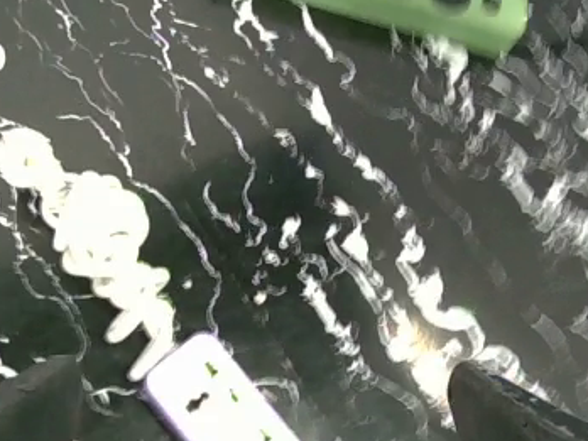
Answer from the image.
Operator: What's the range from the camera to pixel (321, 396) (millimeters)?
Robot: It's 421 millimeters away.
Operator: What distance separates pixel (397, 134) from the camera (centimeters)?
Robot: 51.1 centimeters.
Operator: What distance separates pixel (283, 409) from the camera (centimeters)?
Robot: Estimated at 41.2 centimeters.
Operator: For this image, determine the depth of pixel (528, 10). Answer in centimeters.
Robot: Its depth is about 58.8 centimeters.
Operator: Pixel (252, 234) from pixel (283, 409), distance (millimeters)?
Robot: About 121 millimeters, straight-line.
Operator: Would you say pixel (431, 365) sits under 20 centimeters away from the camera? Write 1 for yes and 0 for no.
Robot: 0
